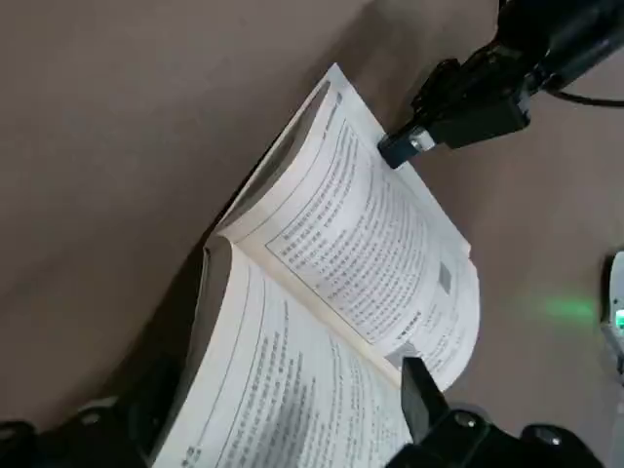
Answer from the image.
The surface at (458, 199) is at a depth of 38.7 cm.
The z-distance from the camera to the surface at (94, 39) is 18.7 cm.
Measured from the camera, the surface at (302, 159) is 22.3 cm away.
From the lens, the surface at (60, 35) is about 17.9 cm away.
